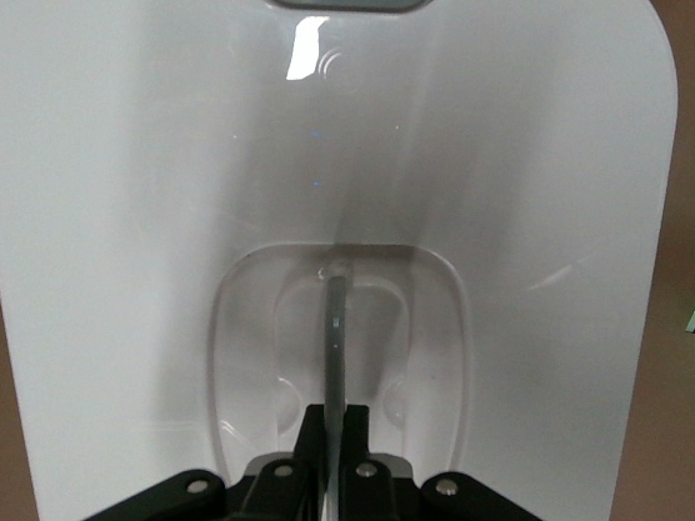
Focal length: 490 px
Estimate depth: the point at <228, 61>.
16.7 centimeters
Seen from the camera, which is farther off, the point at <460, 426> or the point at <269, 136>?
The point at <460, 426>
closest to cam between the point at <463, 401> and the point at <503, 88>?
The point at <503, 88>
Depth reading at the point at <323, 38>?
16.5 centimeters
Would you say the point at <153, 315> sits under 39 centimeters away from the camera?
Yes
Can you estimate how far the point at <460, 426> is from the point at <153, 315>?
13.6 centimeters
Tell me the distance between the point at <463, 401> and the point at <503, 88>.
12.8 centimeters
